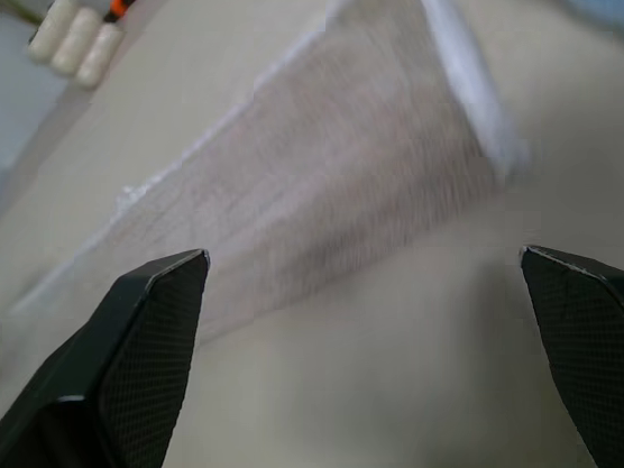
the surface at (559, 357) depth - 0.086 metres
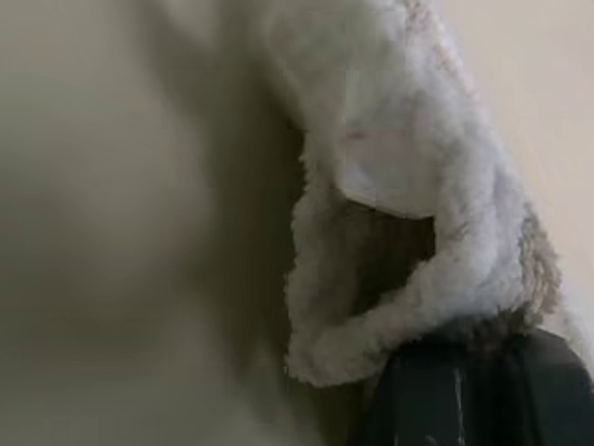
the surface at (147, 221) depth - 0.083 metres
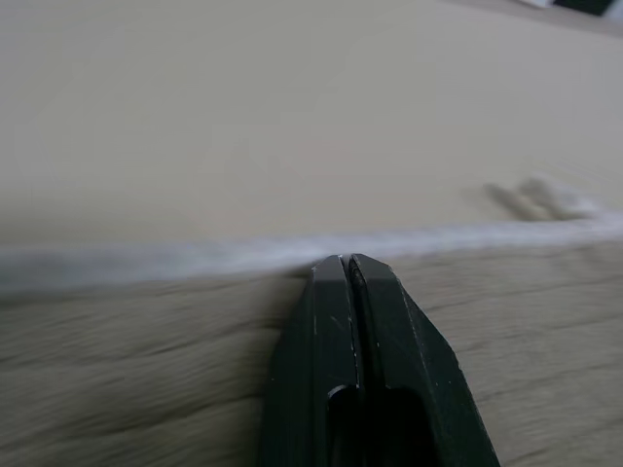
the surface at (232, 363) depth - 0.081 metres
